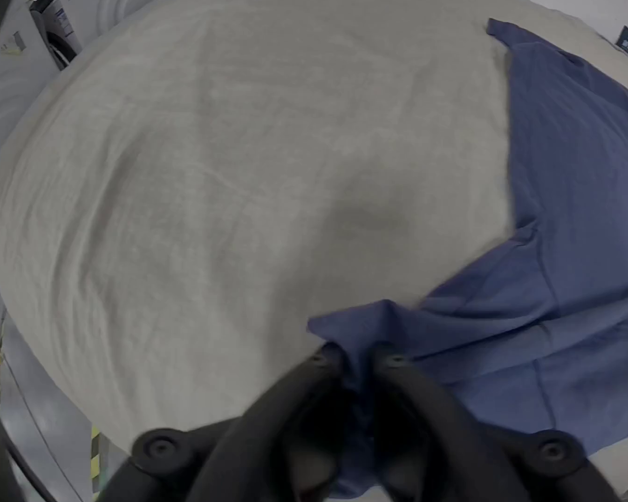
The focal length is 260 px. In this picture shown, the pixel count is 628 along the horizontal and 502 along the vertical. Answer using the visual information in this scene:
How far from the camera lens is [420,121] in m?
0.160

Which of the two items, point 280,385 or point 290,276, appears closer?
point 280,385

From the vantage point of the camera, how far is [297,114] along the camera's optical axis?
0.174 meters

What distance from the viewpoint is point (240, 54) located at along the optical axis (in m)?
0.219

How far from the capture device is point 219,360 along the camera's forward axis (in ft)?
0.400

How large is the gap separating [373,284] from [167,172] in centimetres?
15.9

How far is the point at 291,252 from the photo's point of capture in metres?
0.137

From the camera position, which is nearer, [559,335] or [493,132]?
[559,335]

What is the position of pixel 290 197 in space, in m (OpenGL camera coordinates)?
(-0.014, 0.030, -0.149)

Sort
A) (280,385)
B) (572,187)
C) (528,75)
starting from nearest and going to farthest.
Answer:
(280,385), (572,187), (528,75)

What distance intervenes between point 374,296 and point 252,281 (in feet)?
0.203

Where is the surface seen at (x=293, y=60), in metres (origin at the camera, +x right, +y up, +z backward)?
(-0.026, 0.174, -0.202)

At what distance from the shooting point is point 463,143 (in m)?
0.150

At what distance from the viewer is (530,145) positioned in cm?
13.8

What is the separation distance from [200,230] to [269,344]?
7.6cm

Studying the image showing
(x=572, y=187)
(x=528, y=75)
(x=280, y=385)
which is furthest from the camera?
(x=528, y=75)

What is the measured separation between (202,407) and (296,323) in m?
0.068

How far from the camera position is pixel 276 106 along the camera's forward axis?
17.9cm

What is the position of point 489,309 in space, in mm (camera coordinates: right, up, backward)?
(87, -32, -112)

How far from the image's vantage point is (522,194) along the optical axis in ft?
0.423

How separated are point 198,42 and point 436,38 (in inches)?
11.40

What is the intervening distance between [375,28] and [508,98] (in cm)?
16.3

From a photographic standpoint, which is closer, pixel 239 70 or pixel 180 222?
pixel 180 222
